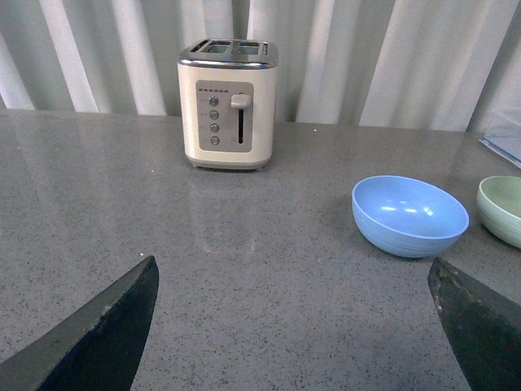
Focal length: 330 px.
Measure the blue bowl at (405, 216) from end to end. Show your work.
Actual span ≈ 12.2 cm
Endpoints: (352, 204), (463, 231)
Apparent span = sqrt((463 - 352)^2 + (231 - 204)^2) = 114 px
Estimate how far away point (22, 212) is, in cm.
44.1
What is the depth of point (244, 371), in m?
0.261
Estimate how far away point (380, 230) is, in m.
0.351
